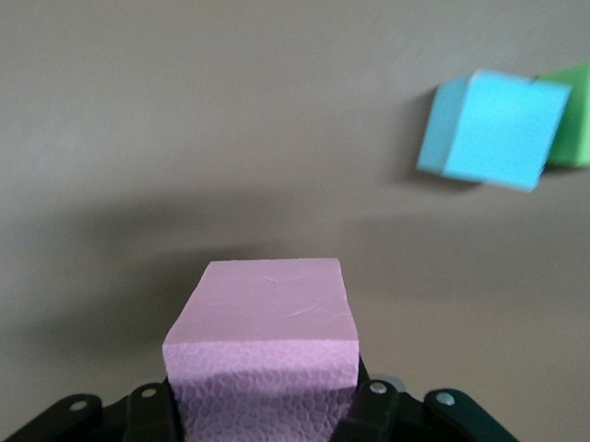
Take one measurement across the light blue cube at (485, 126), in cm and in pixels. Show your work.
Actual size: about 7.9 cm
Edges: (429, 116), (553, 140)
Size in pixels = sqrt((553 - 429)^2 + (140 - 116)^2) = 126 px
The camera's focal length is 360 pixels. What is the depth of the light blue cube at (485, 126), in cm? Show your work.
Depth = focal length * actual size / size in pixels = 360 * 7.9 / 126 = 22.6 cm
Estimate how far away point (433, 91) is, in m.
0.263
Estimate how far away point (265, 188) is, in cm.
28.6
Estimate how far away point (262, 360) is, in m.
0.108
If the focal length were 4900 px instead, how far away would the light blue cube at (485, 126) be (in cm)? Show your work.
Depth = focal length * actual size / size in pixels = 4900 * 7.9 / 126 = 307.2 cm
